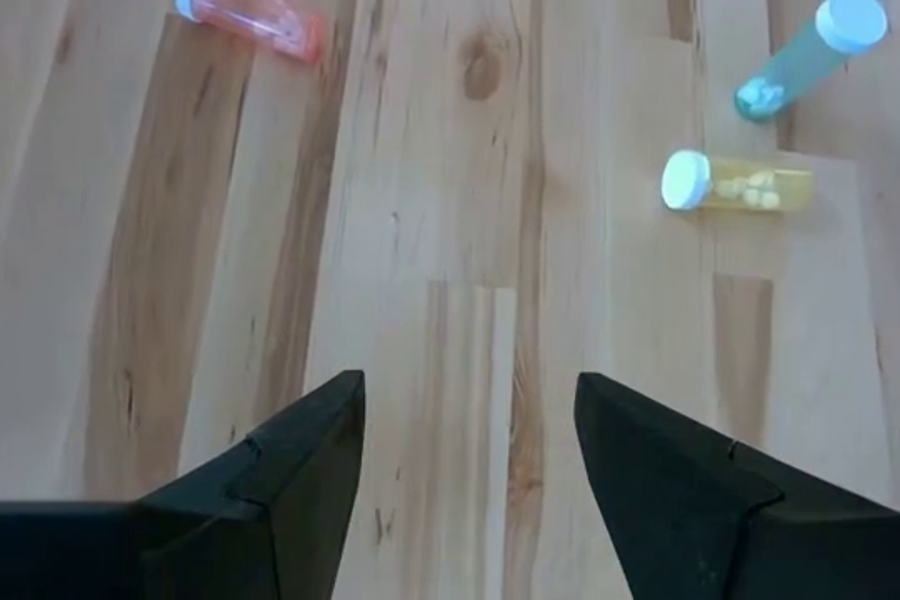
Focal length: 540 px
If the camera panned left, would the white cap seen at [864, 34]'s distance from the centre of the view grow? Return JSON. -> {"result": "yes"}
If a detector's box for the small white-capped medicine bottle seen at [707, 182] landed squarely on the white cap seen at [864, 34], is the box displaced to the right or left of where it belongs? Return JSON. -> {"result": "right"}
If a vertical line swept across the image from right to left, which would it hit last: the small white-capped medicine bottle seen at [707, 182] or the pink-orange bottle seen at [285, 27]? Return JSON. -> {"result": "the pink-orange bottle"}
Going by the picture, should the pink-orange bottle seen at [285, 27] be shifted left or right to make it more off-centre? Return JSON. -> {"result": "left"}
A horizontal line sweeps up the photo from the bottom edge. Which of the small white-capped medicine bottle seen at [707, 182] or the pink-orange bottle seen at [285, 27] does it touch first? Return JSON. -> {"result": "the small white-capped medicine bottle"}
